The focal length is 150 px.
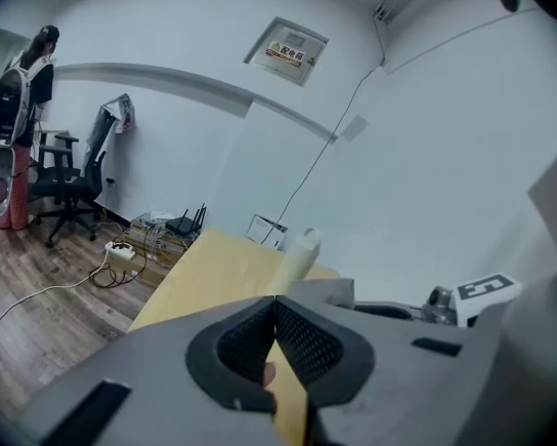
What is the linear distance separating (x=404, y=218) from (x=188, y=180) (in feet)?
4.40

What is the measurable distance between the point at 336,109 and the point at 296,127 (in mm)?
321

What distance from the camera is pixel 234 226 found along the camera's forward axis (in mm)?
1172

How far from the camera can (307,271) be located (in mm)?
290

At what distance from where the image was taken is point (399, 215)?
1.616 ft

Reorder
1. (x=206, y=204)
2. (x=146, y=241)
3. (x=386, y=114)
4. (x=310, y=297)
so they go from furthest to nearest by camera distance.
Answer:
1. (x=206, y=204)
2. (x=146, y=241)
3. (x=386, y=114)
4. (x=310, y=297)

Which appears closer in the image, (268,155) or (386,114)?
(386,114)

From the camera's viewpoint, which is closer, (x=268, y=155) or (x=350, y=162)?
(x=350, y=162)

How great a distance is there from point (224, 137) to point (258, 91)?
405mm

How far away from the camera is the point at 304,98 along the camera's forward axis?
868 millimetres

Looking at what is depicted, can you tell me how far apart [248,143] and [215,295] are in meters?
0.98

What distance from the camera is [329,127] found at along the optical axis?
94.5 centimetres

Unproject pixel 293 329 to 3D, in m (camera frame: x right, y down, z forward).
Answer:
(0.009, 0.064, 0.082)

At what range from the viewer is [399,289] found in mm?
400

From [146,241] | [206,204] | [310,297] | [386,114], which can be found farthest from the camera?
[206,204]

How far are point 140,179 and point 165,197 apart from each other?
0.950 feet

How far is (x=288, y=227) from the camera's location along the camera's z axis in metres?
1.22

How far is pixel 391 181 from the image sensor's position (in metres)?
0.56

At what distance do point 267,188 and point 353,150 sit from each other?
64.3 cm

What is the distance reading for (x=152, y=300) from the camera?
0.20 m

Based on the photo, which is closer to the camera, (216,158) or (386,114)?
(386,114)

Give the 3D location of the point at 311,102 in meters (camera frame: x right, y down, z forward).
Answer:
(0.234, -0.822, 0.878)

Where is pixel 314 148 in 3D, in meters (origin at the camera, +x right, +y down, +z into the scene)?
(0.265, -0.538, 1.032)
